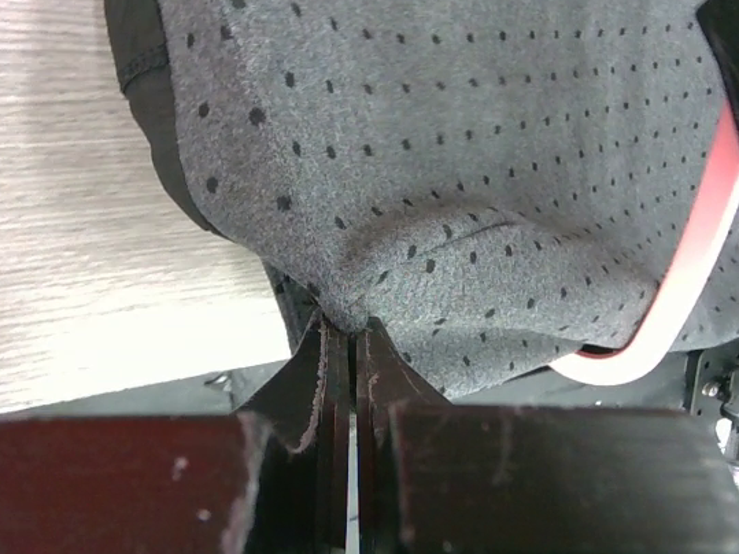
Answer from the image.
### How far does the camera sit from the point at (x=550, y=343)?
9.6 inches

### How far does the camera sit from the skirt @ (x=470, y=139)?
9.6 inches

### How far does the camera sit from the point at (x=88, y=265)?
8.4 inches

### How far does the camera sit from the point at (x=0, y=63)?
7.2 inches

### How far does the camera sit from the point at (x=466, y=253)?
7.1 inches

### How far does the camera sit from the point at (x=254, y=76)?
6.1 inches

